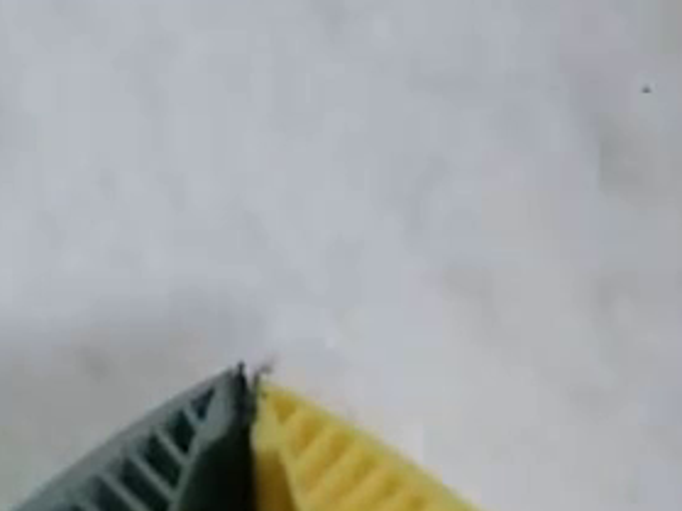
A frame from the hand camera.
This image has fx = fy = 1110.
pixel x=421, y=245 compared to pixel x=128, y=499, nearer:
pixel x=128, y=499
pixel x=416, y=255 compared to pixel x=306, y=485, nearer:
pixel x=306, y=485
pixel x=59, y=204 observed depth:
135 millimeters
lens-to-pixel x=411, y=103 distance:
135 millimeters
